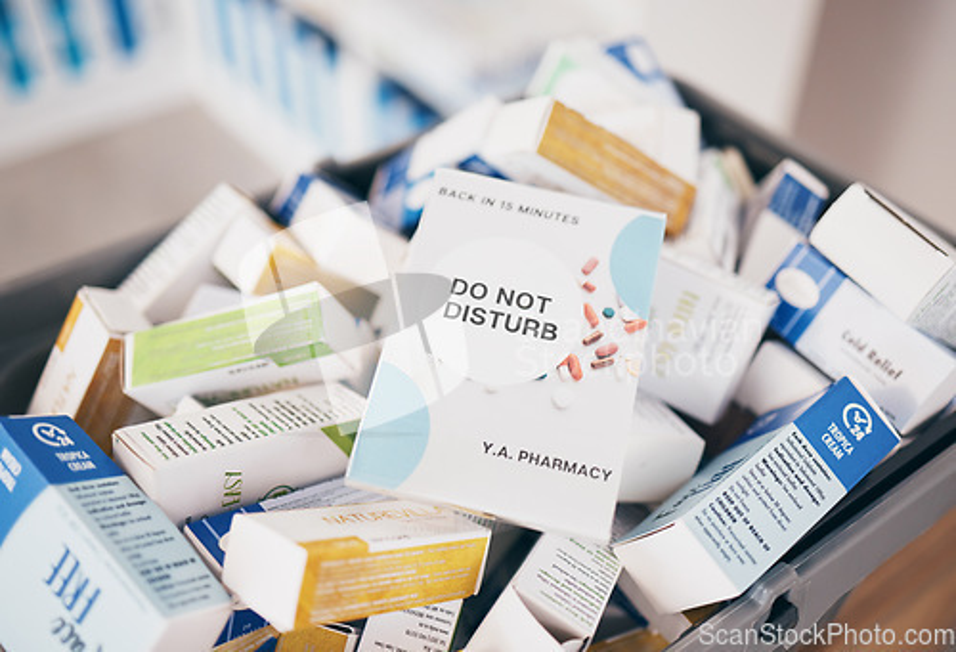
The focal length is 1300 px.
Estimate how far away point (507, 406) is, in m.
0.506
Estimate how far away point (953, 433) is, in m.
0.562
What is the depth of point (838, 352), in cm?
56.3
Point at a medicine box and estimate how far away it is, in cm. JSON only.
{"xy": [756, 499], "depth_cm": 50.4}
